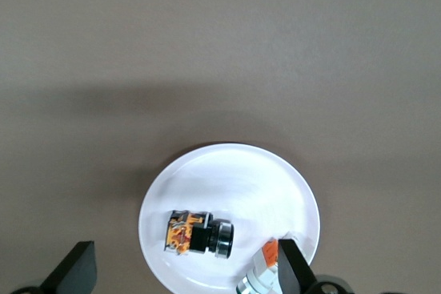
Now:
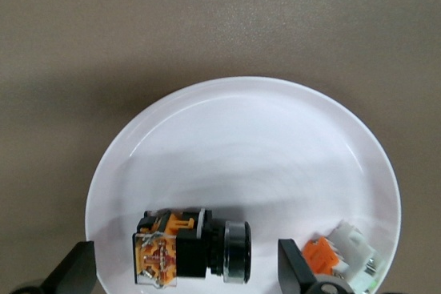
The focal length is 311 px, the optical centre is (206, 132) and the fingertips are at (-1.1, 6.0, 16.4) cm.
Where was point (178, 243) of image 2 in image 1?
[193, 229]
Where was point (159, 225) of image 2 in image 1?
[182, 218]
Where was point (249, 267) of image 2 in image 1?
[230, 250]
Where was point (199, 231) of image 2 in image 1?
[206, 224]
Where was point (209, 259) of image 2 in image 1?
[208, 242]
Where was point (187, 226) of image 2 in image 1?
[198, 221]
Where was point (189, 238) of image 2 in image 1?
[200, 228]
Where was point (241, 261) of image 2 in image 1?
[226, 245]
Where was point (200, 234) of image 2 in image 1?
[206, 226]
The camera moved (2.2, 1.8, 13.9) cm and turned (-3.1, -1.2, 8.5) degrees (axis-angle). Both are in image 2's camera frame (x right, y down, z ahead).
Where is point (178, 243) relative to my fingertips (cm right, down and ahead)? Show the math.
Match in image 1: (193, 229)
Lens distortion: small
Without the rotation = (193, 229) rotated by (3.1, 1.2, -8.5) degrees = (213, 211)
Parallax in x = 213 − 178 = 35 px
Pixels from centre = 213 − 206 = 7 px
Depth = (focal length × move right − pixels from centre × move ahead) / parallax = (311 × 2.2 − 7 × 13.9) / 35 = (684.2 − 97.3) / 35 = 586.9 / 35 = 16.8 cm
Right of the camera = (x − centre x) × depth / focal length = (178 − 206) × 16.8 / 311 = -1.5 cm
Down from the camera = (y − centre y) × depth / focal length = (243 − 132) × 16.8 / 311 = 6.0 cm
From the fingertips = (right, down, depth) − fingertips = (-1.5, 6.0, 16.8) − (-1.1, 6.0, 16.4) = (-0.4, 0.0, 0.4) cm
Between the fingers? yes
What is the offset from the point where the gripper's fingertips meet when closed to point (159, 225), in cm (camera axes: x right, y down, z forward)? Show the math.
Match in image 1: (182, 218)
Lens distortion: small
Without the rotation = (182, 218) rotated by (3.1, 1.2, -8.5) degrees = (200, 202)
Parallax in x = 200 − 159 = 41 px
Pixels from centre = 200 − 206 = -6 px
Depth = (focal length × move right − pixels from centre × move ahead) / parallax = (311 × 2.2 − (-6) × 13.9) / 41 = (684.2 − (-83.4)) / 41 = 767.6 / 41 = 18.7 cm
Right of the camera = (x − centre x) × depth / focal length = (159 − 206) × 18.7 / 311 = -2.8 cm
Down from the camera = (y − centre y) × depth / focal length = (225 − 132) × 18.7 / 311 = 5.6 cm
From the fingertips = (right, down, depth) − fingertips = (-2.8, 5.6, 18.7) − (-1.1, 6.0, 16.4) = (-1.7, -0.4, 2.3) cm
Between the fingers? no
